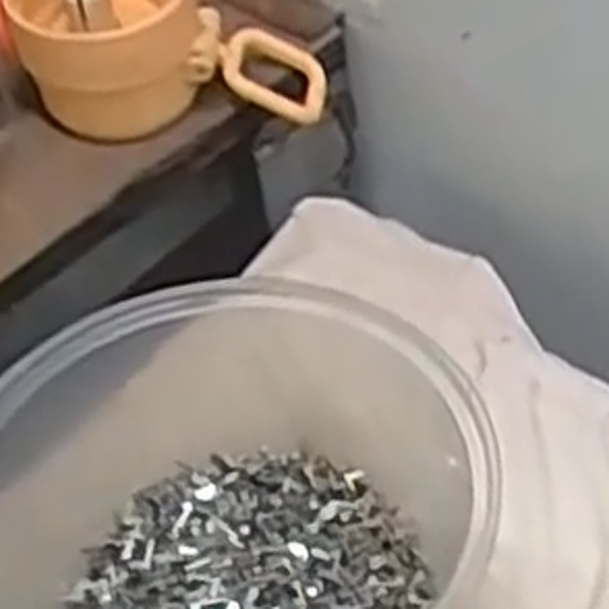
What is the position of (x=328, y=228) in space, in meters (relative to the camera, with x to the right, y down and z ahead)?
(0.009, -0.027, 0.499)

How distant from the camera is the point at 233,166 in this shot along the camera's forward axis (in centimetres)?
51.9

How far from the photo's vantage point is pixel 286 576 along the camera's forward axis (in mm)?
366

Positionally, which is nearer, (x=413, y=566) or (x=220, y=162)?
(x=413, y=566)

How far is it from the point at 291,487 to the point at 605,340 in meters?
0.30

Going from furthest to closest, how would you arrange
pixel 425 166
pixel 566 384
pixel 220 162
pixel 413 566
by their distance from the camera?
pixel 425 166
pixel 220 162
pixel 566 384
pixel 413 566

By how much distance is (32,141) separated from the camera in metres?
0.50

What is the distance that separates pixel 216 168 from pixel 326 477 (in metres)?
0.16

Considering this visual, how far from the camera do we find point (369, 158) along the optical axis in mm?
569

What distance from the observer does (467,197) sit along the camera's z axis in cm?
58.7

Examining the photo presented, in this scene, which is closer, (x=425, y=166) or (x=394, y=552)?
(x=394, y=552)

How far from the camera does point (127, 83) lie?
18.48 inches

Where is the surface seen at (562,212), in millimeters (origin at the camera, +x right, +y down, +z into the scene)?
(113, -40, 586)

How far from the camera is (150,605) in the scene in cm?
37.2

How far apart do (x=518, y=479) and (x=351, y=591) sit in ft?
0.27

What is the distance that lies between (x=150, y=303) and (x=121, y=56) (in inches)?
4.97

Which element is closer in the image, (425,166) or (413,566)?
(413,566)

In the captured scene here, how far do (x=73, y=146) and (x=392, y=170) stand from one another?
142 millimetres

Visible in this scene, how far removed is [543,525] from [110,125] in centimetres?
20.8

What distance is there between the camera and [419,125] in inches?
21.64

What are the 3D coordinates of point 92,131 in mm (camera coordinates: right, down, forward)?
(-75, -61, 490)

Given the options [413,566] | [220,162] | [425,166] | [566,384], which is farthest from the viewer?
[425,166]

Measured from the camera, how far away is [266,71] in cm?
50.5
